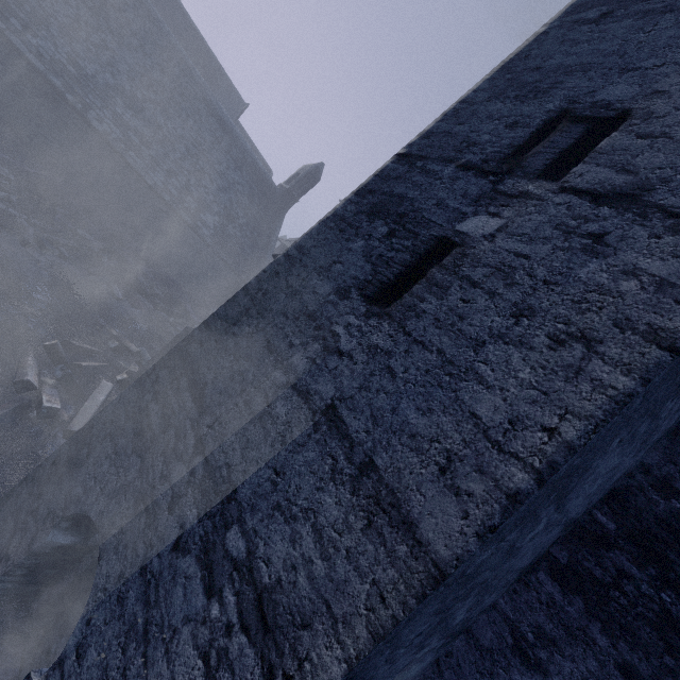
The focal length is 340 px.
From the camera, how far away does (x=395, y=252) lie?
3061mm

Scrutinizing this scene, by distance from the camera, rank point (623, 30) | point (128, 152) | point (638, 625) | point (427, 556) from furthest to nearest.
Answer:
1. point (128, 152)
2. point (623, 30)
3. point (638, 625)
4. point (427, 556)

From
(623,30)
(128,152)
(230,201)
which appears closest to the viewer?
(623,30)

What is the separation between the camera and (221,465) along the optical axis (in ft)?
8.59

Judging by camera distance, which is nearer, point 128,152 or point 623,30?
point 623,30

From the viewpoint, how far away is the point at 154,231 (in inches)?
712

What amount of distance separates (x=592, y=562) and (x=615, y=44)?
4.90 meters

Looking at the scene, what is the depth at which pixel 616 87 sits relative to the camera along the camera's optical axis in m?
2.91

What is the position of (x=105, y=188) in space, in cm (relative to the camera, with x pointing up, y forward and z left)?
(721, 1619, 1115)

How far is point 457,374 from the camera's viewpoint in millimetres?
2131

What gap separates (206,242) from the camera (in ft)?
63.9

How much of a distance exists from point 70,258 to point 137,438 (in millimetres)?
10184

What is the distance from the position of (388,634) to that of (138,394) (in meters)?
3.36

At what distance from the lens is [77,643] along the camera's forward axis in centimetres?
233

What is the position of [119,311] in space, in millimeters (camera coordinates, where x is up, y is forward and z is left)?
(892, 10773, 6986)

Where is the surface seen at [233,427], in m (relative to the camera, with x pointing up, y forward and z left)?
(-0.72, 2.79, 0.88)

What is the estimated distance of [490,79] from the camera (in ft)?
13.1

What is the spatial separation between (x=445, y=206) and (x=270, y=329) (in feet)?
6.52

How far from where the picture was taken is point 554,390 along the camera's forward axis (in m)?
1.82

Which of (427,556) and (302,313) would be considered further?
(302,313)

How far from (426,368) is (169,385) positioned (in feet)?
8.93

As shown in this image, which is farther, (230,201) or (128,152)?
(230,201)

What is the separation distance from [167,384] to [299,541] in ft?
7.75
